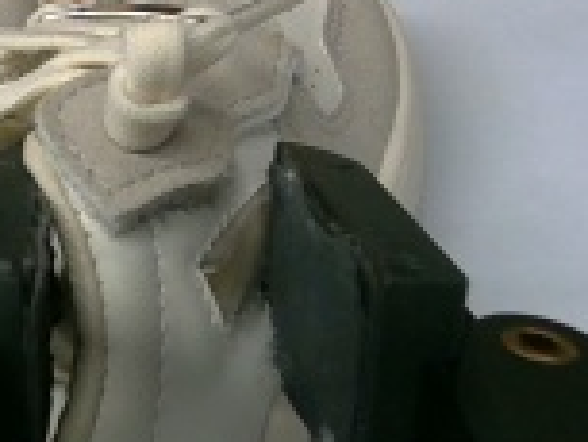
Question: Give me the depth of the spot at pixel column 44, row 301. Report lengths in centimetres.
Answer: 8.0 centimetres

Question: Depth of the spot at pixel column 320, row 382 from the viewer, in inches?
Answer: 3.4 inches

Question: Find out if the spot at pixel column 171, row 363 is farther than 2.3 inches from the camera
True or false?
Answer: true

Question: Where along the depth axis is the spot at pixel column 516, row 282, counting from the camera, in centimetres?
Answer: 15.6 centimetres

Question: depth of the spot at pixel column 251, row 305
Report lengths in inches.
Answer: 3.9 inches

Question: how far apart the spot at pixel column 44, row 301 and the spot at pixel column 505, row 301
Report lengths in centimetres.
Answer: 9.4 centimetres

